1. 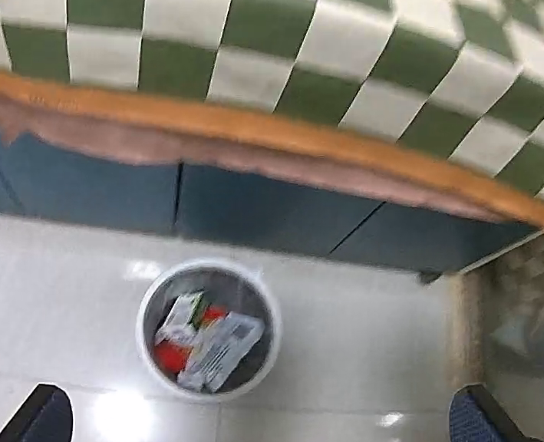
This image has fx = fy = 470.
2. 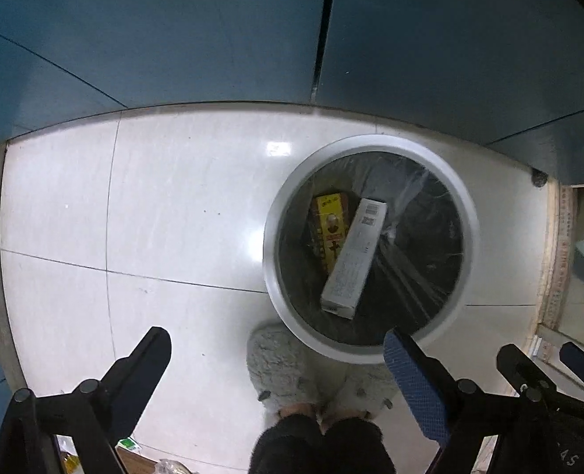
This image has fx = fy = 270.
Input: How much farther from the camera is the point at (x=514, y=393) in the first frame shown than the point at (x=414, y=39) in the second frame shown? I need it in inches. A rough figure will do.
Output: 33 inches
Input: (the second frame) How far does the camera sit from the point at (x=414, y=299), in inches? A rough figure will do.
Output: About 14 inches
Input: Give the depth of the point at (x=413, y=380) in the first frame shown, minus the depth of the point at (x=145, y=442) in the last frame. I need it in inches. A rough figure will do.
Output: 22 inches
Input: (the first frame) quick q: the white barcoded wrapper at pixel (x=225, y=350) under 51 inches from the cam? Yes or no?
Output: Yes
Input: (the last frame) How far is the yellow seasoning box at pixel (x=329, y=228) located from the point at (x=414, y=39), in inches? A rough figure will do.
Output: About 13 inches
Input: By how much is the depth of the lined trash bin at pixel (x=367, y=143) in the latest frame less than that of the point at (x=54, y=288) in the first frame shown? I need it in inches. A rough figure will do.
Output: 28 inches
